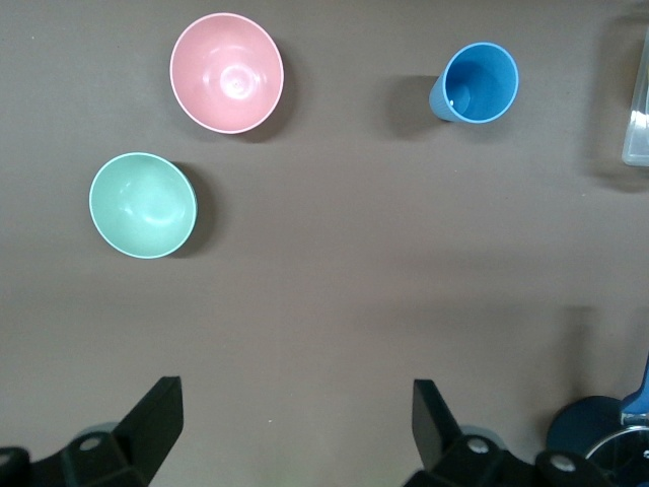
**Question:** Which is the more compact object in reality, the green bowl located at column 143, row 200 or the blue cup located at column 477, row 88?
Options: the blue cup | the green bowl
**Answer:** the blue cup

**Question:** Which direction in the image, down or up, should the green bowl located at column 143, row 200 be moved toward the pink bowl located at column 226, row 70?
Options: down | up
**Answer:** up

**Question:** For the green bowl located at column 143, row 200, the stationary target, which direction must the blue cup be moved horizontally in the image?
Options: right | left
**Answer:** left

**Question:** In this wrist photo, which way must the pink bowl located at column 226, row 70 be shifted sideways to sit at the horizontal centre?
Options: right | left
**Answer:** right

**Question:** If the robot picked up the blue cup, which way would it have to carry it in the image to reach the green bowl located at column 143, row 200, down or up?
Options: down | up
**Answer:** down

